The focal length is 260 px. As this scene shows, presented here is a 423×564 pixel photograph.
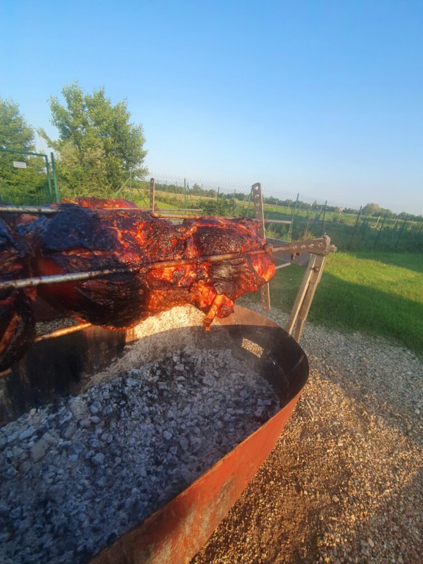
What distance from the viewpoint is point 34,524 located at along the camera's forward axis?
5.50 ft

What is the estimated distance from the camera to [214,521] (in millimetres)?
1626

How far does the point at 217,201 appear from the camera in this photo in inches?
533

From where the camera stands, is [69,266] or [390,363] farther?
[390,363]

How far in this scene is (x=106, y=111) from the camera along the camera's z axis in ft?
59.8

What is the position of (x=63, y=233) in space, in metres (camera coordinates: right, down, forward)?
(-0.90, -0.29, 1.55)

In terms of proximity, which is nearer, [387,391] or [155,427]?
[155,427]

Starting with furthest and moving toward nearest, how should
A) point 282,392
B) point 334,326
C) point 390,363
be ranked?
1. point 334,326
2. point 390,363
3. point 282,392

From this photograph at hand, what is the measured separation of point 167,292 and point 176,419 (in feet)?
4.25

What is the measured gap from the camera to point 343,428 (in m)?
2.97

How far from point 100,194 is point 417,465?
727 inches

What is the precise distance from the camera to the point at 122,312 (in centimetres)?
178

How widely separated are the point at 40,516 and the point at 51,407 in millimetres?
838

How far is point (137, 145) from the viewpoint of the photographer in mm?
19048

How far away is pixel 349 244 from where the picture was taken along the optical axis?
15.2m

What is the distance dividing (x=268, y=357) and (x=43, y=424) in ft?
7.61

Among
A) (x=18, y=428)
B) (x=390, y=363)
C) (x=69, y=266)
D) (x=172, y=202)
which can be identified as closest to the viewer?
(x=69, y=266)

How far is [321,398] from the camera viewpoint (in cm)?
338

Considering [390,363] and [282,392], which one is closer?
[282,392]

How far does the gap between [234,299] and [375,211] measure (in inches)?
2117

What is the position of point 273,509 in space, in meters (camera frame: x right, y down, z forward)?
(0.51, 1.86, 2.08)

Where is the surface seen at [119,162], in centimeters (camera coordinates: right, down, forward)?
(-650, -845, 1804)

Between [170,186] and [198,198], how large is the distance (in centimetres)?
284
